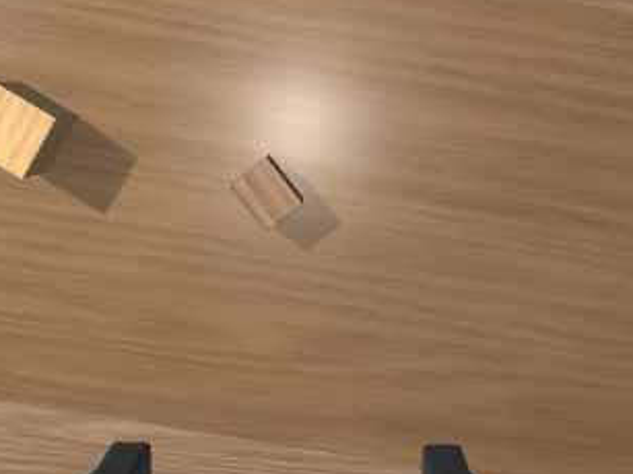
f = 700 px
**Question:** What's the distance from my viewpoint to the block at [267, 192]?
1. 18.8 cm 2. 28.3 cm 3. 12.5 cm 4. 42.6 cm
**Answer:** 4

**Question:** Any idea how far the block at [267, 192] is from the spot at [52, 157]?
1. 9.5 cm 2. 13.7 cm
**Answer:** 2

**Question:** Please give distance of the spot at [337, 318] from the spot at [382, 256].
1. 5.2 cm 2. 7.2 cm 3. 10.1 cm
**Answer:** 1

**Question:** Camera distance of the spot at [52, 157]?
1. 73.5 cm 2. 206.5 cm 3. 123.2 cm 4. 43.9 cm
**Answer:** 4

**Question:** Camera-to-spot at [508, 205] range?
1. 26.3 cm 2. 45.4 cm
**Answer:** 2

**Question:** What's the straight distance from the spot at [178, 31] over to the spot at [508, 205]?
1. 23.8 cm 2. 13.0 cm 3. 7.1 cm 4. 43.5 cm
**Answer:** 1

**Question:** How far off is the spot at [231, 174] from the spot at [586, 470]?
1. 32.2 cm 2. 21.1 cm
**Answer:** 1

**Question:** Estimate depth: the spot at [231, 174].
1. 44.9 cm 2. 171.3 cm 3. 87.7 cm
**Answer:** 1

